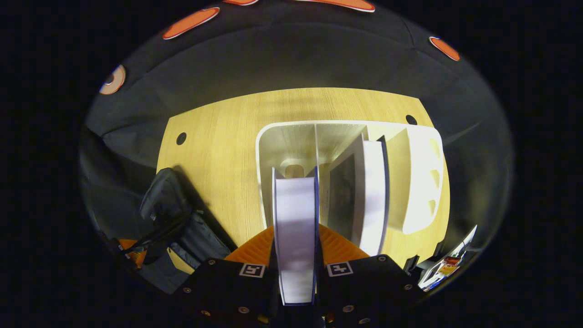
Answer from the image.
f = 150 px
From the camera's point of view, which is nearer: the thick book @ (295,228) or the point @ (282,136)? Reply in plain English.
In the depth comparison of the thick book @ (295,228) and the point @ (282,136), the closer one is the thick book.

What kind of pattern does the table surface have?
Light wood grain

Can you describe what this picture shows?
A gripper with orange fingers holds a book over a white divided container on a light wooden table, with another book already standing inside.

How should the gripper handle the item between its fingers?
Keep a firm, even grip on both covers and hold it upright while lowering it into the container.

